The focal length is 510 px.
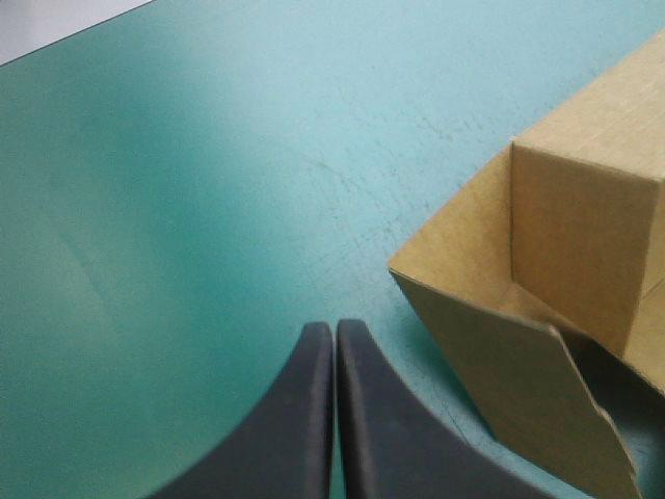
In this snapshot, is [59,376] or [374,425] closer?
[374,425]

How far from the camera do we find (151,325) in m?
0.411

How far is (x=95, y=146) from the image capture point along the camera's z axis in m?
0.473

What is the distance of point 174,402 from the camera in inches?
15.33

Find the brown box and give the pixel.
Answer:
[561,270]

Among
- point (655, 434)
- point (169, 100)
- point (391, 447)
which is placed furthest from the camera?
point (169, 100)

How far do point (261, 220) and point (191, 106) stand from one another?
0.136 m

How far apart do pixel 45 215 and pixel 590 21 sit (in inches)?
20.39

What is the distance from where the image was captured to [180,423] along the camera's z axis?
0.384 m

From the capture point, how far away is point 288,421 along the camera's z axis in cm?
7.7

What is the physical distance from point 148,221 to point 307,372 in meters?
0.383

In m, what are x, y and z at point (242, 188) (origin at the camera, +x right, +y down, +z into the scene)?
(-0.074, -0.031, 0.446)

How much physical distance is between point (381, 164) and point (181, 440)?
10.56 inches

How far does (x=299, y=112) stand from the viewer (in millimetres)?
468

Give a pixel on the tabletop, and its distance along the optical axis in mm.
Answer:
(62,44), 520 mm

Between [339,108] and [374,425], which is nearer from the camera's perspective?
[374,425]

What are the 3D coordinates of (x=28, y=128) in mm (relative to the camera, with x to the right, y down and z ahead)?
(-280, -90, 486)

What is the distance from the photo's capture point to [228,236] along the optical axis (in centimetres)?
43.2

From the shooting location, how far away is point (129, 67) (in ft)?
1.648
